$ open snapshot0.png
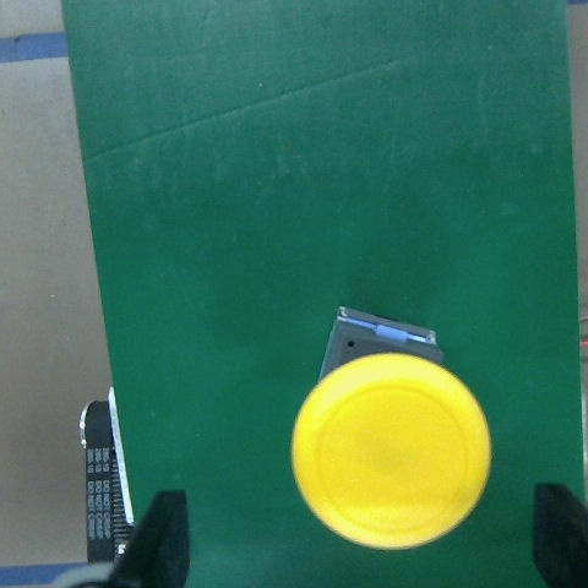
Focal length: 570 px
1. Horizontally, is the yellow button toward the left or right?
right
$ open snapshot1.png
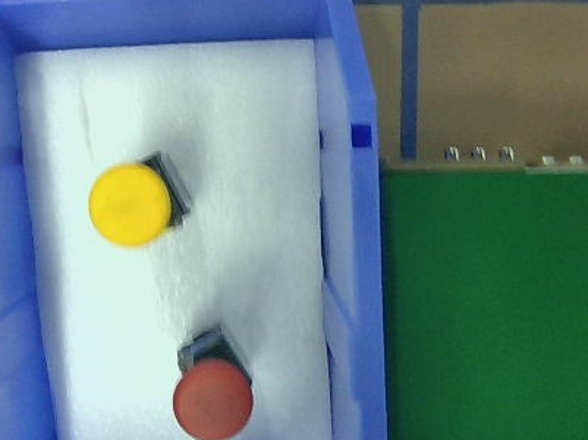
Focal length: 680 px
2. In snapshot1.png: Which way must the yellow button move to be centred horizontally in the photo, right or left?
right
